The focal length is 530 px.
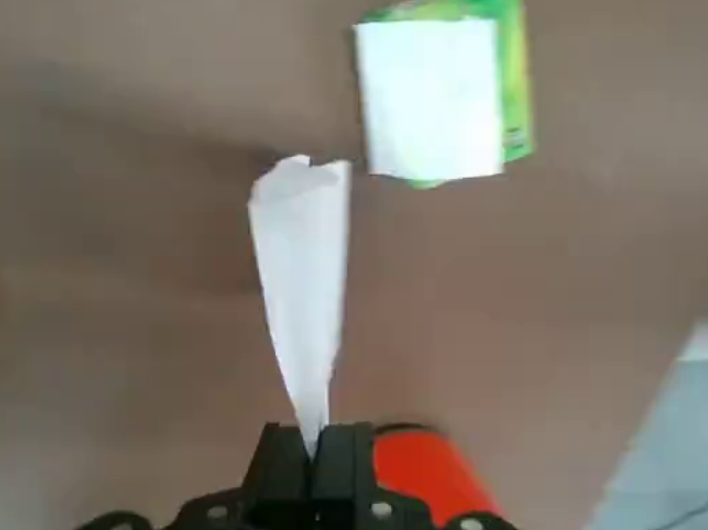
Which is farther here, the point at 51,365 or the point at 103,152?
the point at 51,365

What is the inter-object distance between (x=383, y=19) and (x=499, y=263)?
25.1cm

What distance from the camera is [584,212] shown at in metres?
0.52

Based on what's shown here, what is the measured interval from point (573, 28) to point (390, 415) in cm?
39.1

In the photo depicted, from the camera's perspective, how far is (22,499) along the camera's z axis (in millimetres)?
451

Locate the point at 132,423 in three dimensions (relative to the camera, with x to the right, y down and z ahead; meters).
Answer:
(-0.193, 0.138, 0.457)

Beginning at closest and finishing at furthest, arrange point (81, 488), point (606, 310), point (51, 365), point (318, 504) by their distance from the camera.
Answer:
point (318, 504)
point (51, 365)
point (81, 488)
point (606, 310)

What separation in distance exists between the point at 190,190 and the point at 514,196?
0.935ft

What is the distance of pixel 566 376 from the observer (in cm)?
59.3

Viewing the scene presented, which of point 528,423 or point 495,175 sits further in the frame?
point 528,423

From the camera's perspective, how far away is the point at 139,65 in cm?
36.8

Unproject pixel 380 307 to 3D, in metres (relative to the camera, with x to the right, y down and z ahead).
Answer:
(0.025, 0.040, 0.491)

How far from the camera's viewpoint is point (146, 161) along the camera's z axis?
39.0 cm

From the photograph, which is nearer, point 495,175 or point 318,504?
point 318,504

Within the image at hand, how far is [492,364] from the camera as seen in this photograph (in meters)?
0.56

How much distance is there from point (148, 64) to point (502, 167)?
0.30 metres

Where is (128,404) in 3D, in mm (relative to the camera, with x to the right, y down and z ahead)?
(-193, 119, 450)

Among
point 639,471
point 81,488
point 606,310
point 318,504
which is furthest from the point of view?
point 639,471

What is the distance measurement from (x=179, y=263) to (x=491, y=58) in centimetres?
27.4

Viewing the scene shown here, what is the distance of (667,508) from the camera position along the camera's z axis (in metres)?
2.08

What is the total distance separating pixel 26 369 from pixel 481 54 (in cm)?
41.4

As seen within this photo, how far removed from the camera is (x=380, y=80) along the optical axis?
386mm

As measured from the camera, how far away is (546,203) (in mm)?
505
